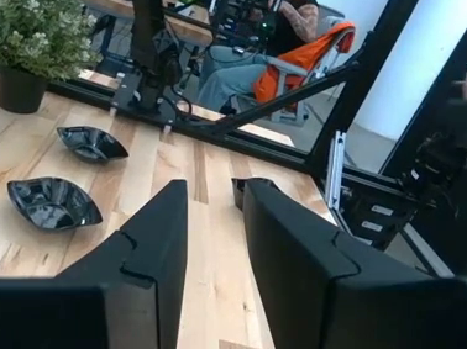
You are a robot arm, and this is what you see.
horizontal and vertical TCP correction for the rounder dark plate near column 51, row 201 (inches):
left: 6.2 / down: 6.8
TCP to the rounder dark plate near column 51, row 201 along tool axis (inches):
11.7
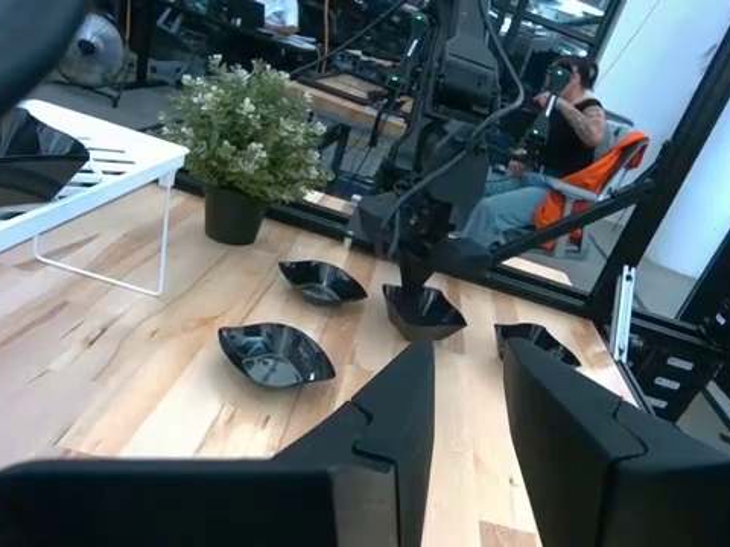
horizontal and vertical TCP correction for the white lattice rack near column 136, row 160 (inches):
left: 9.9 / up: 0.4
TCP to the white lattice rack along tool axis (inches):
12.5
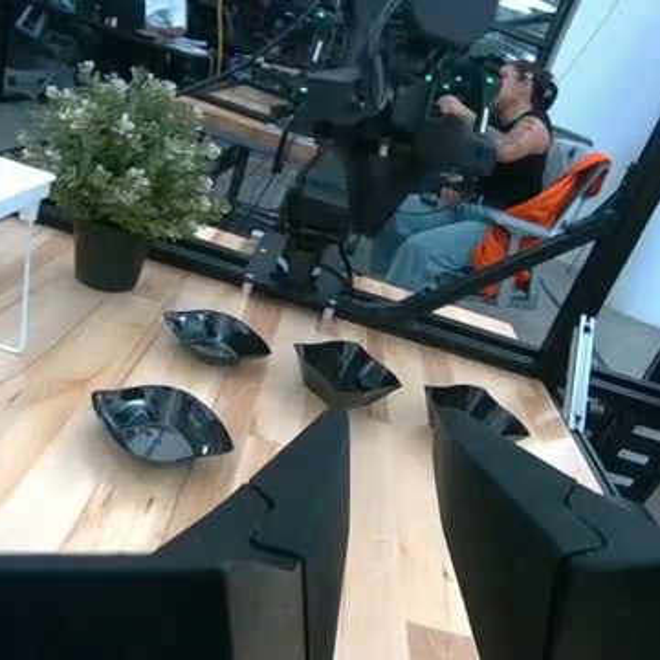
TCP to the glossy black angular mini plate near column 160, row 422 along tool axis (inches):
11.9
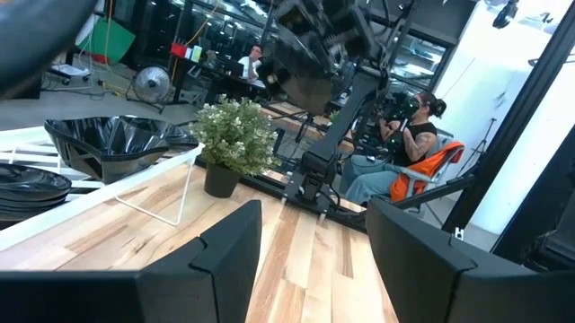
TCP to the squarish black plate near column 29, row 183 along tool axis (inches):
4.0
